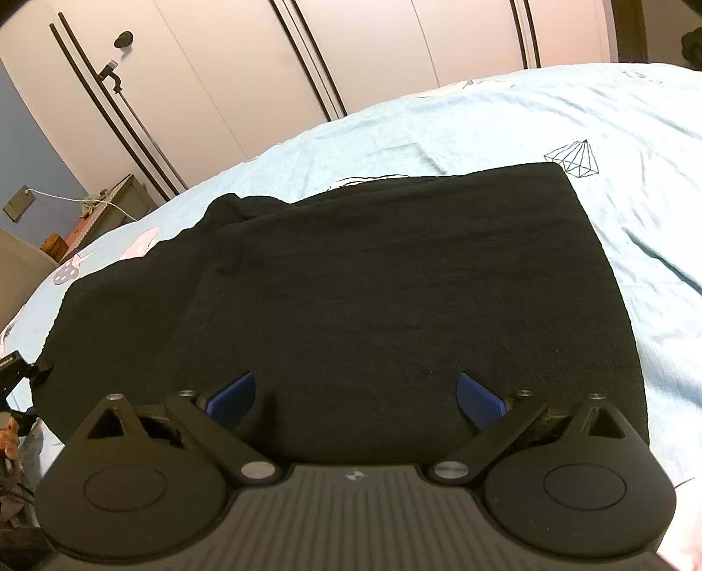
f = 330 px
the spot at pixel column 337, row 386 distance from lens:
0.151 meters
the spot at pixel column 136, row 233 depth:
0.469 meters
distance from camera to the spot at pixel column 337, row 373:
0.155 meters
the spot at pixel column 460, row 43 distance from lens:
0.802 meters
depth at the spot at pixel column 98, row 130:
0.888 meters
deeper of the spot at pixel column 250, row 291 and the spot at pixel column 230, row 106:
the spot at pixel column 230, row 106
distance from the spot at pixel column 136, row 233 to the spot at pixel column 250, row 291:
0.427 meters
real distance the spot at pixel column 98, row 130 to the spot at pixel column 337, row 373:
1.476 meters
